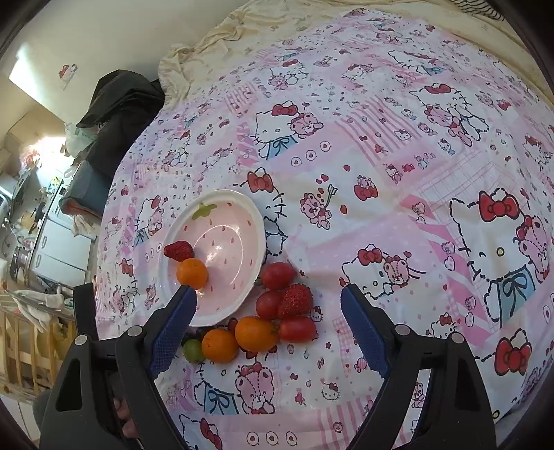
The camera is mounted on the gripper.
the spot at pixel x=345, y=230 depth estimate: 21 centimeters
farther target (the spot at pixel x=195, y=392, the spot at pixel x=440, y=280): The spot at pixel x=195, y=392
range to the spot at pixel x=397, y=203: 19 centimeters
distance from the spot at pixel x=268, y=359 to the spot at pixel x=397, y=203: 21 centimeters
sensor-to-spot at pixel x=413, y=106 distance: 21 centimeters
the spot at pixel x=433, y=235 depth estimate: 15 centimeters
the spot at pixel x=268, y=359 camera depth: 20 centimeters
